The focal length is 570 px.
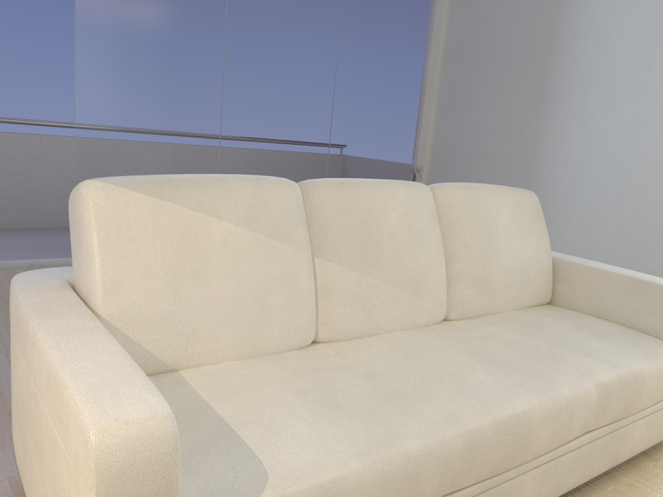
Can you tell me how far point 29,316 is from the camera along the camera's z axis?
1.19 m

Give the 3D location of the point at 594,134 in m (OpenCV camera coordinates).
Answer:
(1.90, -0.82, 4.15)

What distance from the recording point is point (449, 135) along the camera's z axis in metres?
5.23

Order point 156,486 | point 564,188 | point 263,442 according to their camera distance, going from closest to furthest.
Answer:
point 156,486
point 263,442
point 564,188

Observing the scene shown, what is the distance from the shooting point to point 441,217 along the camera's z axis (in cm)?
209

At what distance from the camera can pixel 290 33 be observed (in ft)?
14.3

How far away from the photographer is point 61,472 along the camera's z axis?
3.14 feet

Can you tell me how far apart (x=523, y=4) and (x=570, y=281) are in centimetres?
305

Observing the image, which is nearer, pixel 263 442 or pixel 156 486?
pixel 156 486

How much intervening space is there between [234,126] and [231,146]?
0.49 ft

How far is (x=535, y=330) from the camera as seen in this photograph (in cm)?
202

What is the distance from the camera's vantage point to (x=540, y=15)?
175 inches

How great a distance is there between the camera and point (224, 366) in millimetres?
1486

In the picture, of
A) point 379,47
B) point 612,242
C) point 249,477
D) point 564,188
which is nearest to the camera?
point 249,477

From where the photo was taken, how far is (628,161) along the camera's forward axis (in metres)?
3.96

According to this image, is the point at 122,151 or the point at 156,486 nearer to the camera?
the point at 156,486

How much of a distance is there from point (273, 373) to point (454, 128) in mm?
4165

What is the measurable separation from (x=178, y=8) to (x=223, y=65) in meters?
0.47

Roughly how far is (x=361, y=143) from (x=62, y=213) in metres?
2.56

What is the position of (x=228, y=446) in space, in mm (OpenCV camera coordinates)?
(-200, 387, 1120)

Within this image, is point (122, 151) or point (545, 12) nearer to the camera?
point (122, 151)

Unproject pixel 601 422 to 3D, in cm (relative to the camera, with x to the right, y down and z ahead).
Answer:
(80, 52, 170)

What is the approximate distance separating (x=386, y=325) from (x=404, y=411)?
52 centimetres
